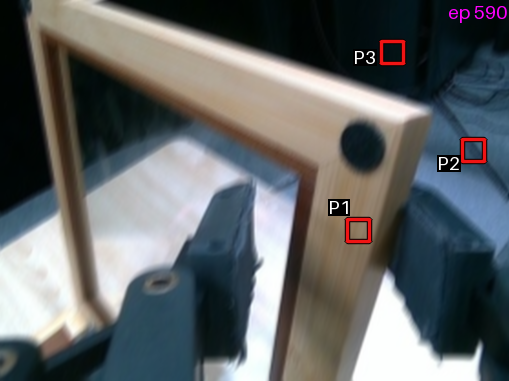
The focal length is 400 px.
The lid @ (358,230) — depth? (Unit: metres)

about 0.08 metres

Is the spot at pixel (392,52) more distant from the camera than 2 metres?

no

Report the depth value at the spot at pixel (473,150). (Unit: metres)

about 1.34 metres

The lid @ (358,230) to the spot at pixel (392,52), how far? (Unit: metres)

about 1.50 metres

